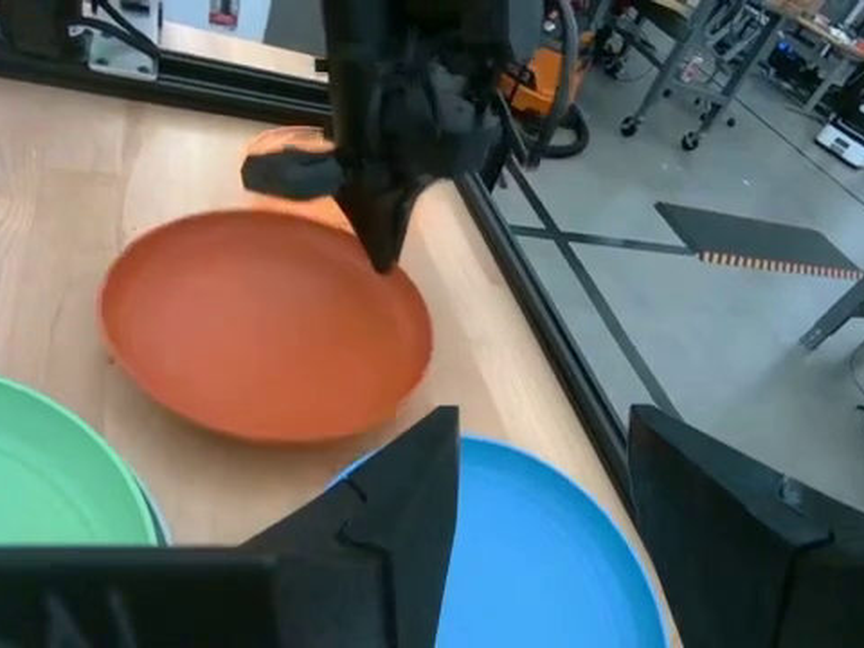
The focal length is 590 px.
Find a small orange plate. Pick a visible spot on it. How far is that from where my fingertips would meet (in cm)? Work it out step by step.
Where the fingertips would meet: at (541, 426), depth: about 10.9 cm
Small orange plate: at (263, 333), depth: about 37.2 cm
Forward = object depth - fingertip depth = 37.2 - 10.9 = 26.3 cm
Right of the fingertips: about -15.2 cm
Down from the fingertips: about -1.4 cm
Total distance = sqrt(forward^2 + right^2 + down^2) = sqrt(26.3^2 + (-15.2)^2 + (-1.4)^2) = 30.4 cm
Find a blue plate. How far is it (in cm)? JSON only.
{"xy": [548, 587], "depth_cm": 31.8}
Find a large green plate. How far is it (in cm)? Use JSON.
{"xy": [20, 479], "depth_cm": 25.3}
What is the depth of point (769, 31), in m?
3.316
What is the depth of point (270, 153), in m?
0.349
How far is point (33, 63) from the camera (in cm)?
45.4
